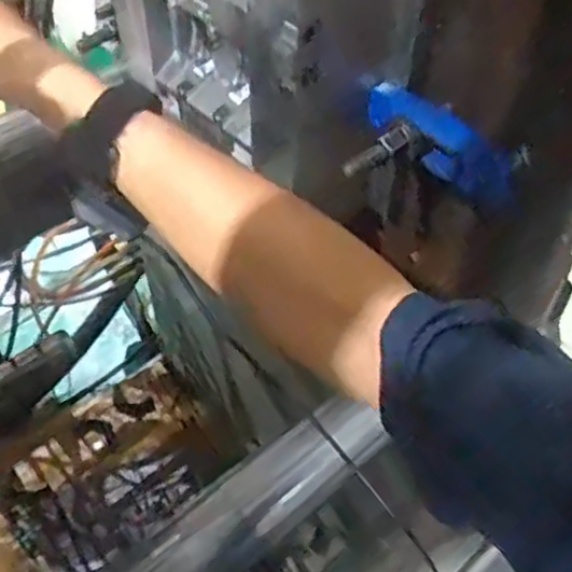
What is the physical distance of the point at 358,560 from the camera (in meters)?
0.57

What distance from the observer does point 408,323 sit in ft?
1.22

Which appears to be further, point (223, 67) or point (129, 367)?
point (129, 367)

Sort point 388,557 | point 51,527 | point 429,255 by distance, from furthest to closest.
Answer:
point 51,527
point 429,255
point 388,557

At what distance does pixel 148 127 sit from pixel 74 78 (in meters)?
0.05

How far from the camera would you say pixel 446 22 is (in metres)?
0.56

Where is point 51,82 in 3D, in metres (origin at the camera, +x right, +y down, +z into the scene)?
(-0.130, -0.113, 0.412)

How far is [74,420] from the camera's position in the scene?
154.1 centimetres

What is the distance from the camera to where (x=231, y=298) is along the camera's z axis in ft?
1.42

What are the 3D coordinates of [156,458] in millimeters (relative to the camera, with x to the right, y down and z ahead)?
(-261, 349, 1498)

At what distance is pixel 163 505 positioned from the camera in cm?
142.5

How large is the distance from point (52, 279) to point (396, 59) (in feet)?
3.37

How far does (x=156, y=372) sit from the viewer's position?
62.78 inches

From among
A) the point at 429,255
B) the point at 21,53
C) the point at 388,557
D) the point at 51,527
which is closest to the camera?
the point at 21,53

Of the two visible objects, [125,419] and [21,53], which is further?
[125,419]

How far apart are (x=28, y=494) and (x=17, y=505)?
0.03 m

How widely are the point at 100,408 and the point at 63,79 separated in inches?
48.44

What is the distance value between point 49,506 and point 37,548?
0.255 ft

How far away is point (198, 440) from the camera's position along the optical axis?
152.6cm

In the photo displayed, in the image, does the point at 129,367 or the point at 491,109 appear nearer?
the point at 491,109

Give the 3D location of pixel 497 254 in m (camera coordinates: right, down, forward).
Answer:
(0.175, -0.026, 0.608)

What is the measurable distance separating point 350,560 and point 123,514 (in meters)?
0.95

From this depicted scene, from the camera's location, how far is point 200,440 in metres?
1.53
